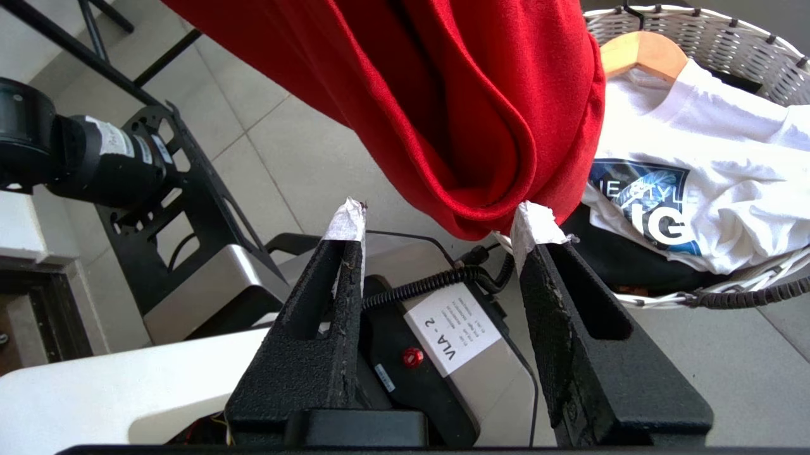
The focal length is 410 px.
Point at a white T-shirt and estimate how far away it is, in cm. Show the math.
Pixel: (698, 188)
Endpoints: (687, 263), (725, 84)
Apparent size = √((725 - 687)² + (263 - 84)²) = 183 px
True size ≈ 19.3 cm
Distance = focal length × true size / apparent size = 410 × 19.3 / 183 = 43.2 cm
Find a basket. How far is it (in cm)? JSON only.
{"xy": [732, 48], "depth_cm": 46.7}
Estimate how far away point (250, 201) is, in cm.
101.8
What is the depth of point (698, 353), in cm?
68.1
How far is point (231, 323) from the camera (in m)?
0.415
